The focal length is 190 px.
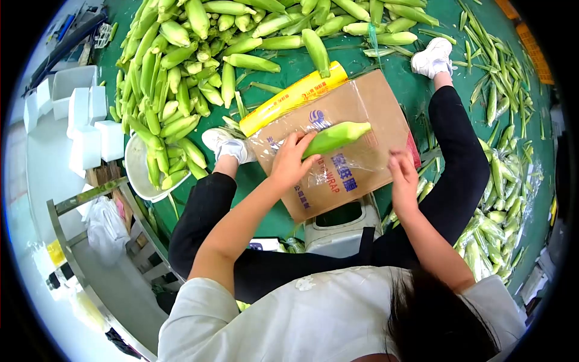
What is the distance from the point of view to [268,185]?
42.7cm

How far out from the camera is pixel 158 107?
0.565 metres

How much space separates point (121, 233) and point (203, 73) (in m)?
1.188

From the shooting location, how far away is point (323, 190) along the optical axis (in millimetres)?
521

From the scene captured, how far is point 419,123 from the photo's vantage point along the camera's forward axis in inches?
22.60

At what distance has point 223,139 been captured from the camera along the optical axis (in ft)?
2.149

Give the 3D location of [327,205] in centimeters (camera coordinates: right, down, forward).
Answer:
(12.0, 8.0, 53.4)

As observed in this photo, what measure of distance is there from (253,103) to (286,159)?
383mm

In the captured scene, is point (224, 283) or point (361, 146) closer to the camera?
point (224, 283)

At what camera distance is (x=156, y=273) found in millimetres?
1062

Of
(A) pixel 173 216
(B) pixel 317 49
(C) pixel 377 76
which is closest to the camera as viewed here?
(C) pixel 377 76

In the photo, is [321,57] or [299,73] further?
[299,73]

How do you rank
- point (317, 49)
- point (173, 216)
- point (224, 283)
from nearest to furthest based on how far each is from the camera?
1. point (224, 283)
2. point (317, 49)
3. point (173, 216)

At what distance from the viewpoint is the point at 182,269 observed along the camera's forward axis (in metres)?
0.359

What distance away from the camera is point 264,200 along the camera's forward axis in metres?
0.411

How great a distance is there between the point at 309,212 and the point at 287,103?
0.360 m

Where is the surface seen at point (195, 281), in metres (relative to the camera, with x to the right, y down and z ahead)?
(-0.134, 0.152, 0.217)

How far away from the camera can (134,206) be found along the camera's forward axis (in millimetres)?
853

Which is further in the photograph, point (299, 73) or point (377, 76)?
point (299, 73)

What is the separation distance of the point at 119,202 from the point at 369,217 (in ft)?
4.470

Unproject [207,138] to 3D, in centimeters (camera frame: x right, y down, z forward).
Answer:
(-33.1, -16.6, 70.9)

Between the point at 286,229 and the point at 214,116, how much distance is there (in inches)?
23.52

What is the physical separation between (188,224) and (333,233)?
1.307ft
